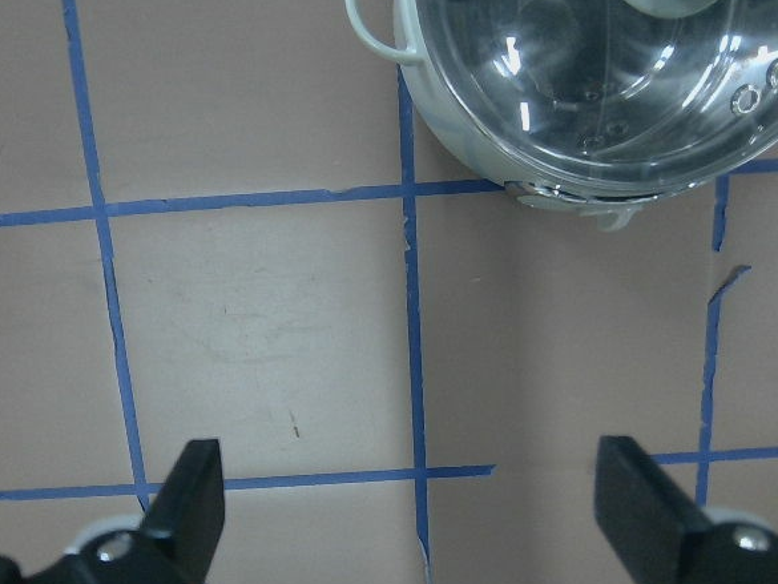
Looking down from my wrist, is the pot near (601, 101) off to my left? no
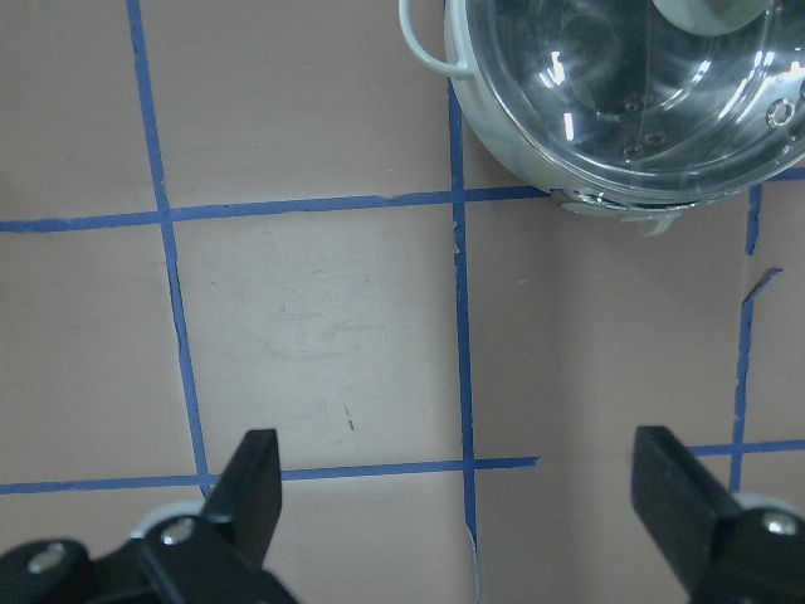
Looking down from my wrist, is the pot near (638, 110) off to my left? no
